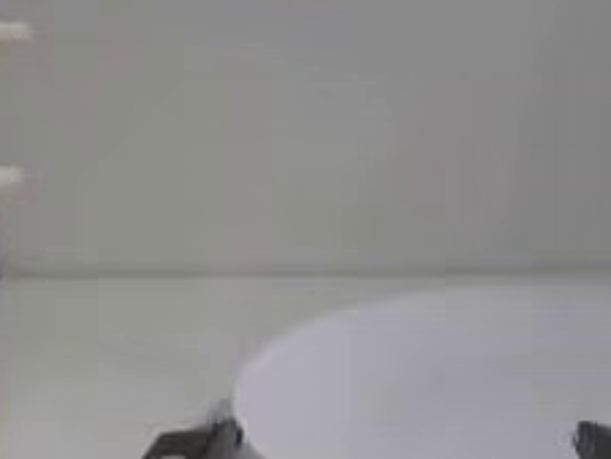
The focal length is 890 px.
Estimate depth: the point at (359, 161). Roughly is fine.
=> About 71 centimeters from the camera.
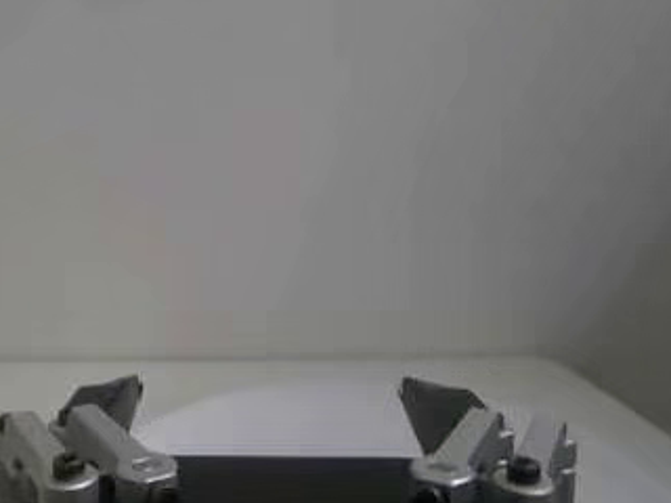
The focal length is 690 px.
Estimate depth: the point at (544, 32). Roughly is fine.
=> About 69 centimeters from the camera.
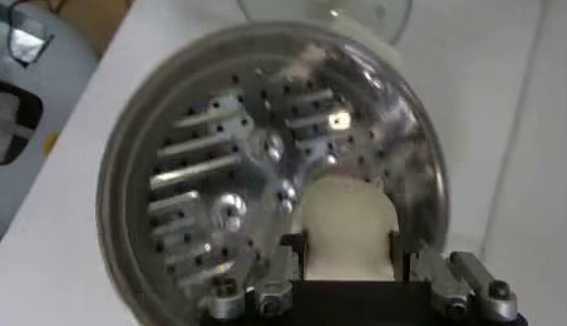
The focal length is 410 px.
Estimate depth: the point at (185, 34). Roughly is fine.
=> About 57 centimeters from the camera.
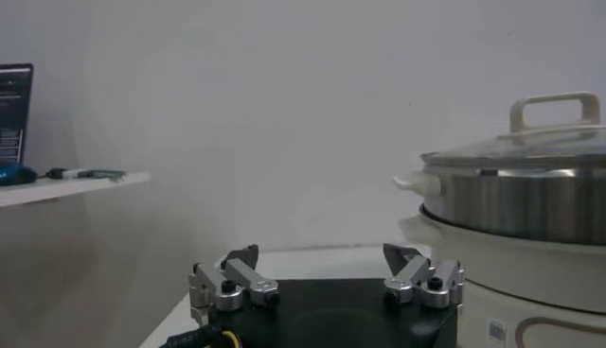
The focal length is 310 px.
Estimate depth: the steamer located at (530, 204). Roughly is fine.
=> About 26 centimeters from the camera.
